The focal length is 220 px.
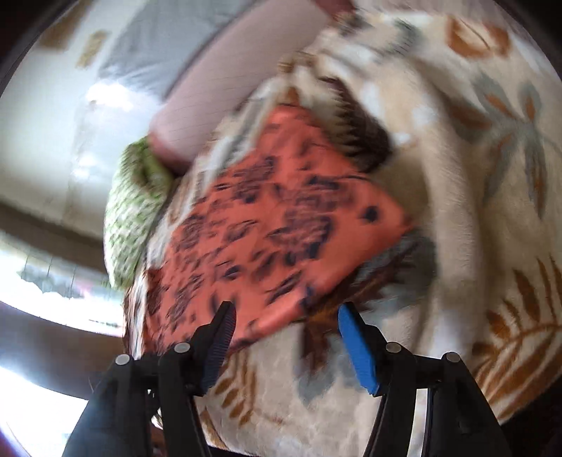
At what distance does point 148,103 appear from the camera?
0.597 m

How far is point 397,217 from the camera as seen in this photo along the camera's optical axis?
0.355 feet

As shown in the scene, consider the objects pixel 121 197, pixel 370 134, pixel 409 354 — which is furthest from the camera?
pixel 121 197

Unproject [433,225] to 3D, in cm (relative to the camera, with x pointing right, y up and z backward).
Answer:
(9.6, 1.5, -11.6)

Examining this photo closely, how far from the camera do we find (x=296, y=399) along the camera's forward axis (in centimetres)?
15.1

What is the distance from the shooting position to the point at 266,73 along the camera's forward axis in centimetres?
43.2

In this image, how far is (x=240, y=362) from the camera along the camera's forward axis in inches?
8.18

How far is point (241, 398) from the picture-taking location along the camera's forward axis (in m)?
0.191

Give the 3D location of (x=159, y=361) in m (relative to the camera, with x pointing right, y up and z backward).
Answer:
(-0.046, -0.042, -0.062)

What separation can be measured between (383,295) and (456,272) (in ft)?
0.169

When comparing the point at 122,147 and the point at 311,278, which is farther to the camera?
the point at 122,147

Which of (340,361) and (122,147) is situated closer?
(340,361)

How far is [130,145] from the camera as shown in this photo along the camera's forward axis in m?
0.629

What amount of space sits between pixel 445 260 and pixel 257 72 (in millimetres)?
597

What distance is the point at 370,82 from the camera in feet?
0.595

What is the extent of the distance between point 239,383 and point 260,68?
0.660 metres

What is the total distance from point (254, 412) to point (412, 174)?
0.868ft

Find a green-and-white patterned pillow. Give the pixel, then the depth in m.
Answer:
[134,211], 0.548 m

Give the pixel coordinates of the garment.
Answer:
[281, 218]
